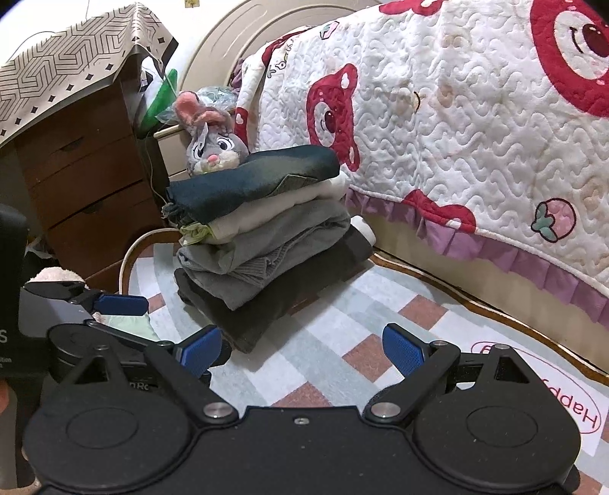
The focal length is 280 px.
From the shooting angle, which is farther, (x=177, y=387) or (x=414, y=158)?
(x=414, y=158)

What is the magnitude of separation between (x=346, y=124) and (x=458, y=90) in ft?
0.893

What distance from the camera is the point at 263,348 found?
0.457 m

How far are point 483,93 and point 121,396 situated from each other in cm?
47.2

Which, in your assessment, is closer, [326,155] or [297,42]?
[326,155]

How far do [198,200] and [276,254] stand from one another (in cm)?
15.3

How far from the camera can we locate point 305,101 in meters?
0.628

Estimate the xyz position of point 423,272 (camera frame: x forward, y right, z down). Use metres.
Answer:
(0.550, 0.245, 0.017)

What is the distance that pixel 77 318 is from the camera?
0.135 metres

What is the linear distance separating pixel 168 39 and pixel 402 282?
0.787 meters

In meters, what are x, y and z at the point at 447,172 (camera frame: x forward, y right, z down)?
(0.388, 0.224, -0.143)

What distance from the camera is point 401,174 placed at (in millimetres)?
497

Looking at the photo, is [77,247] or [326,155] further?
[77,247]

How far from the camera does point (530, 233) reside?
318mm

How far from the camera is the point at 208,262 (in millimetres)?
420

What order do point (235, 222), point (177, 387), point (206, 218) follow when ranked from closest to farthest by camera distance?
point (177, 387), point (206, 218), point (235, 222)

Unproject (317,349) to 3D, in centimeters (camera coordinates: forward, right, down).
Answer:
(44.0, 2.2, 13.6)

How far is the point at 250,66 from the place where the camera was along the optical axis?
2.512ft

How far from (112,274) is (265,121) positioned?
24.34 inches

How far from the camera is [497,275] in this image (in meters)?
0.402

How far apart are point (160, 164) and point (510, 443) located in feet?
3.437

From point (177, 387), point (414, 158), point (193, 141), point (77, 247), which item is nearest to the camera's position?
point (177, 387)

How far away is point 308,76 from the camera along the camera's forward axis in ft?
1.939
